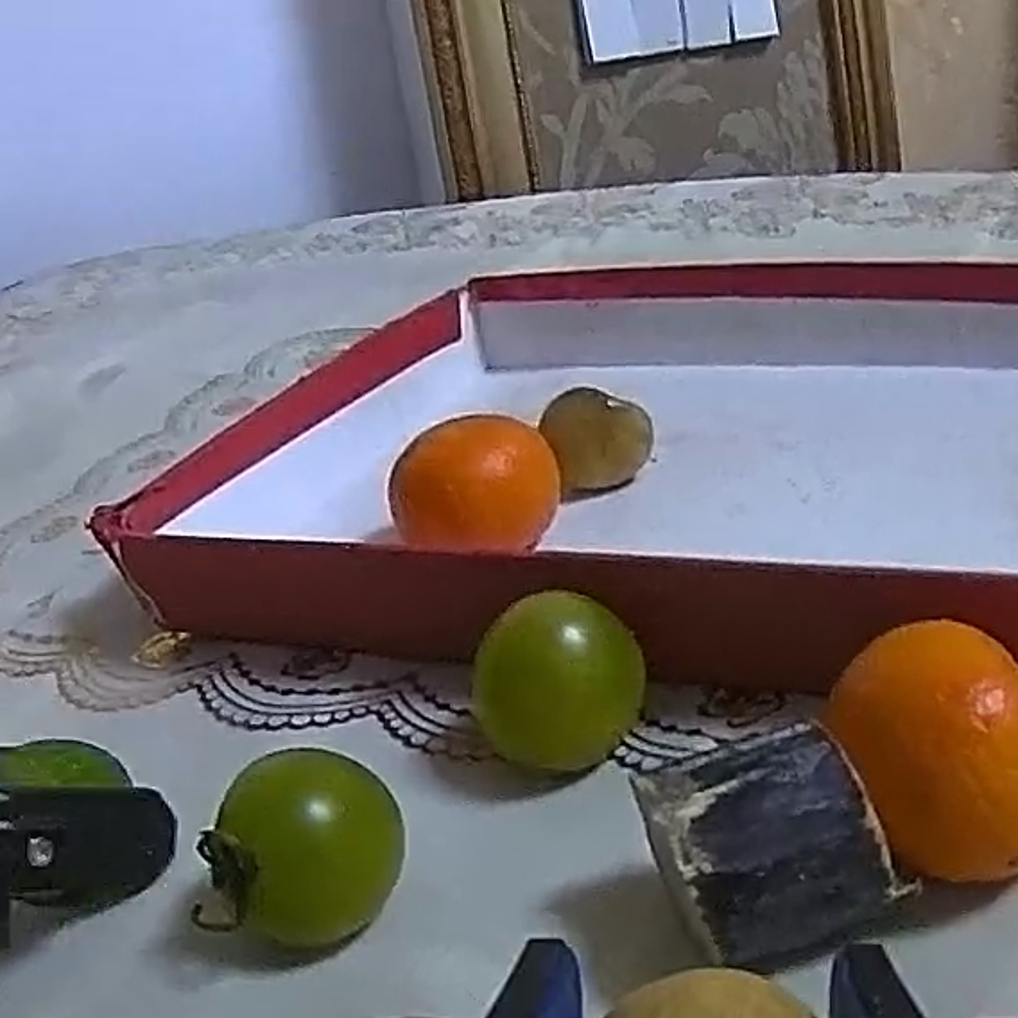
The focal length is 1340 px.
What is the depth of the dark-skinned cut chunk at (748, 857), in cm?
19.8
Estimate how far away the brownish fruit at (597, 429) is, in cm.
36.5
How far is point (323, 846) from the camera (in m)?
0.212
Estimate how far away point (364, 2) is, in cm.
99.9
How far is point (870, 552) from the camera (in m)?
0.317
